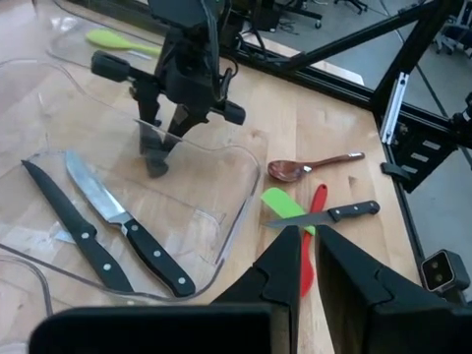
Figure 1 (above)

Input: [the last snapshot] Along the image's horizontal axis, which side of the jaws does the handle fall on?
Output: left
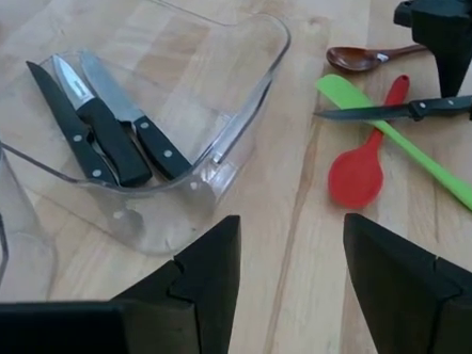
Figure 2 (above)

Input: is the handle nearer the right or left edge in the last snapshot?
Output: left
